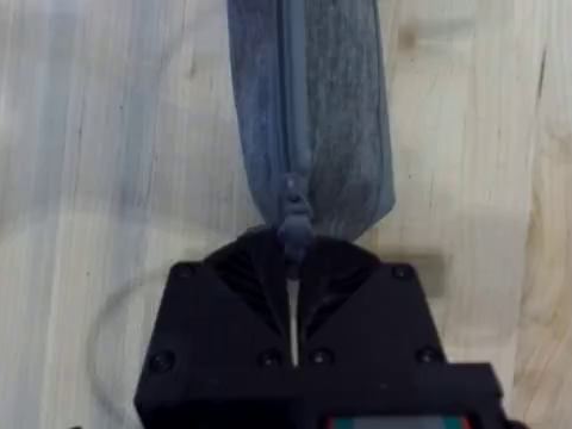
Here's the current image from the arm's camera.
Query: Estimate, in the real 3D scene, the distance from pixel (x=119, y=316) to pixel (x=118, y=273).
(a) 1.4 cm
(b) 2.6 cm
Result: (b) 2.6 cm
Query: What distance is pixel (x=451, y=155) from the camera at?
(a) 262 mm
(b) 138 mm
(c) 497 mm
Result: (a) 262 mm
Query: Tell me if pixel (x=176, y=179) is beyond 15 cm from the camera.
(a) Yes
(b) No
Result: (a) Yes
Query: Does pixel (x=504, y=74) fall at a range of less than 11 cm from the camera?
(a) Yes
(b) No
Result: (b) No
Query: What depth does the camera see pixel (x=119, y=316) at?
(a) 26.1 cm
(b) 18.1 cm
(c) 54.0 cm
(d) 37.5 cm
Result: (a) 26.1 cm
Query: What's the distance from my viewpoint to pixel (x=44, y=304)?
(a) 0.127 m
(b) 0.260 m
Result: (b) 0.260 m
